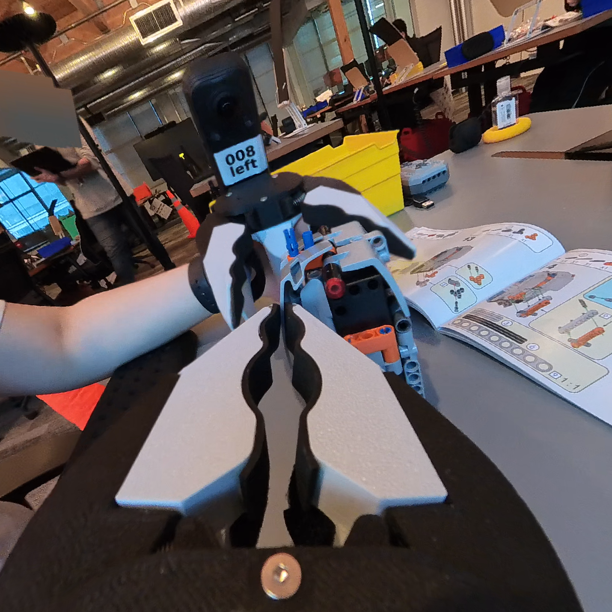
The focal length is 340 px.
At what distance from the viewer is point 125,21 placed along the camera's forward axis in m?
5.277

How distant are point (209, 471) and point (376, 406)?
0.137 ft

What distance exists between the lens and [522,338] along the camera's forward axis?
0.716 feet

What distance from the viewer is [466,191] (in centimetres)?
49.4

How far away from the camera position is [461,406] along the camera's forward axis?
20.0cm

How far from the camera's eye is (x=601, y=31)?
1864mm

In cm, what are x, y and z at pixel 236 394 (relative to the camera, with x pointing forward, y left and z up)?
(8.6, 1.8, -2.3)

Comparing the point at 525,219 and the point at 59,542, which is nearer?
the point at 59,542

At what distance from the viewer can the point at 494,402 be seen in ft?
0.640

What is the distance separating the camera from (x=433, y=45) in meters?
4.121

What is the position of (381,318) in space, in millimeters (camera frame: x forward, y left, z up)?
(146, -32, -7)

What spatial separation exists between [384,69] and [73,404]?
5488 millimetres

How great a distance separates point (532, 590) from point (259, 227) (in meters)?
0.246

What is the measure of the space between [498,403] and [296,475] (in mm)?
122

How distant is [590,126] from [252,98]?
20.35 inches

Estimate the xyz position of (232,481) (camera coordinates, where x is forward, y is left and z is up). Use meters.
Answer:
(0.064, 0.015, -0.035)

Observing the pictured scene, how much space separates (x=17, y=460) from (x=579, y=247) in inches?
29.15

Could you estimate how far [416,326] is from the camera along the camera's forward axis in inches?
11.05

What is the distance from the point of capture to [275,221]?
0.265 metres

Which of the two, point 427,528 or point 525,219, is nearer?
point 427,528
